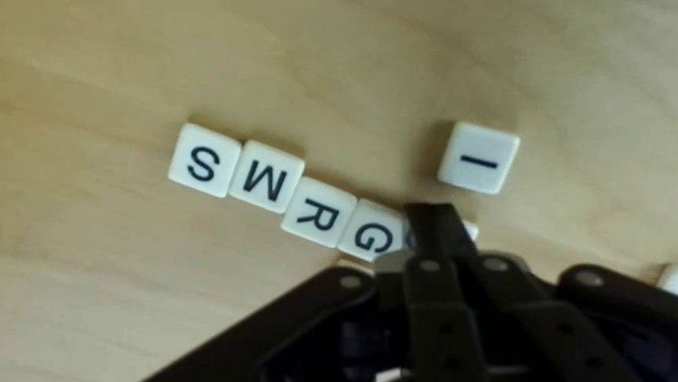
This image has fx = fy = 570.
Depth to the point at (546, 159), please. Report lengths in inches. Format: JSON
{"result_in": 6.5}

Work out how far the point at (637, 36) is from the camera's viewpoint. Report lengths in inches. Format: JSON
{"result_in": 5.8}

Relative to the point at (524, 198), how far back does the point at (100, 330) sit, in inches? Format: JSON
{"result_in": 1.4}

Compute the norm of the vector from the point at (652, 206) to the point at (637, 36). Report lengths in inches. Format: JSON
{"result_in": 2.1}

The point at (642, 231) to the point at (524, 198), how far, in inches? Format: JSON
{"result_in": 1.5}

In this picture, how far from the camera is the point at (642, 231), in inches? Format: JSON
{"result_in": 7.0}

Tell me the distance from the viewpoint to the point at (147, 283). Report lengths in inches. Format: JSON
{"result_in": 7.7}

